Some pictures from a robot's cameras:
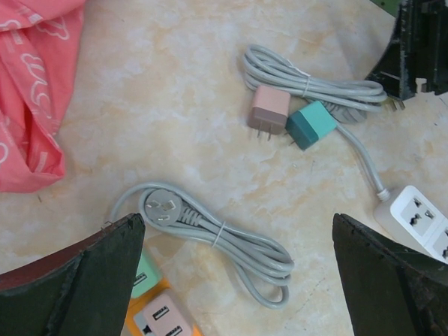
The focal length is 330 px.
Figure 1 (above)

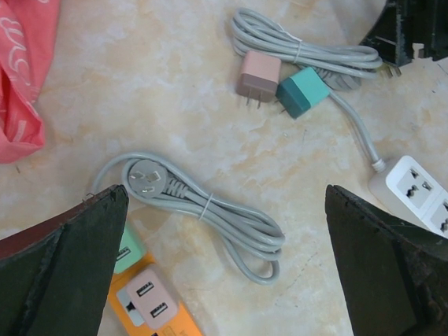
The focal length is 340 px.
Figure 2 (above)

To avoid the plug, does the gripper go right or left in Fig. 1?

left

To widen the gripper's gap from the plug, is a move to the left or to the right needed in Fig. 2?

left

